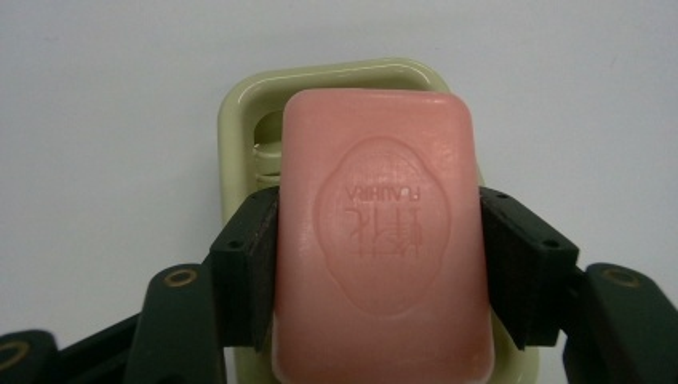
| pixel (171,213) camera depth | 5in |
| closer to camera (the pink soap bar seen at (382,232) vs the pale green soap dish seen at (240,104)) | The pink soap bar |
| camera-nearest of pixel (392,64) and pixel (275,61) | Pixel (392,64) |
